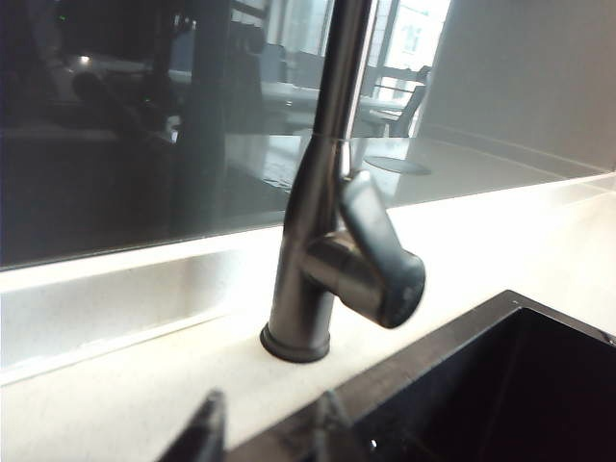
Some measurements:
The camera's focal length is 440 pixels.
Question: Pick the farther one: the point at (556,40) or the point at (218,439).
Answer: The point at (556,40)

